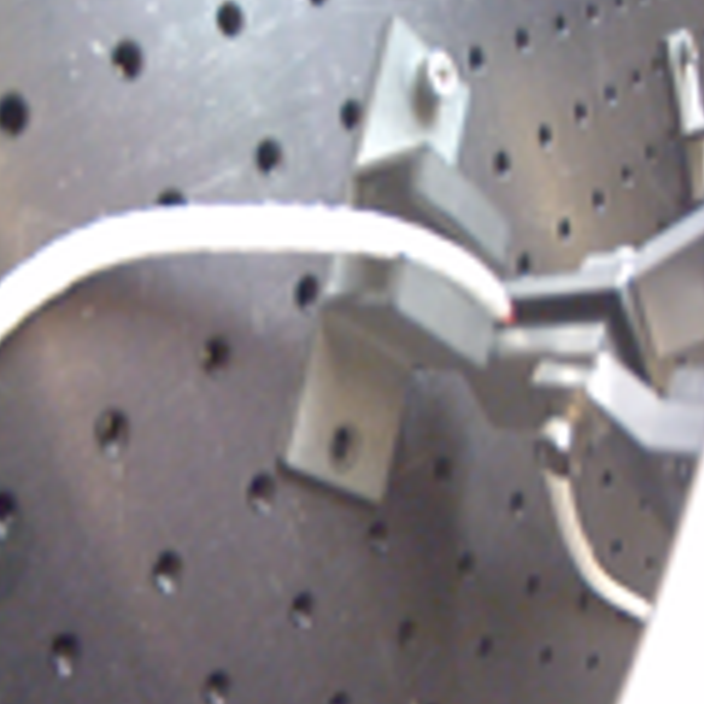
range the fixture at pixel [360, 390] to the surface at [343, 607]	42 mm.
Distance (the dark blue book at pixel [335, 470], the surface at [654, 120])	Can't see any dark blue book.
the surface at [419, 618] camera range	167 mm.
